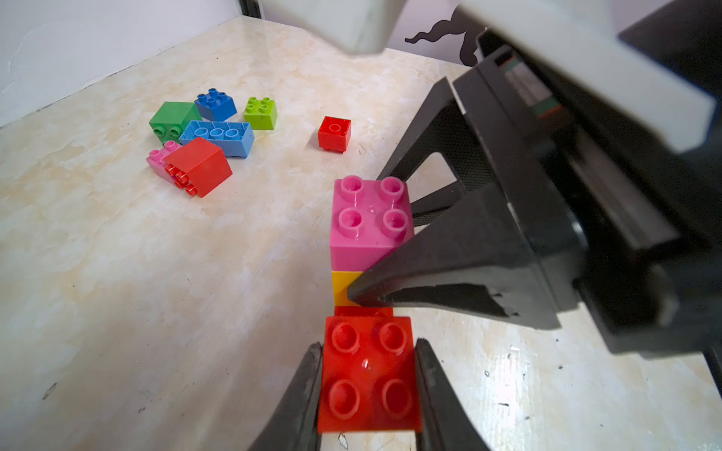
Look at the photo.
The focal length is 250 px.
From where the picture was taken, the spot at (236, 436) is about 14.5 centimeters away.
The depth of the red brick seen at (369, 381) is 8.1 centimeters.
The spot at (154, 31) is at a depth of 44.3 centimeters.
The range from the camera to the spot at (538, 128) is 6.7 centimeters.
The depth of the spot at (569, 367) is 17.8 centimeters.
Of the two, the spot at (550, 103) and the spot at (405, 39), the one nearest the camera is the spot at (550, 103).
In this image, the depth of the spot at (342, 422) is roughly 7.6 centimeters.
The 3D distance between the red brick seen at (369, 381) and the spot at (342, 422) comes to 1.3 centimeters.
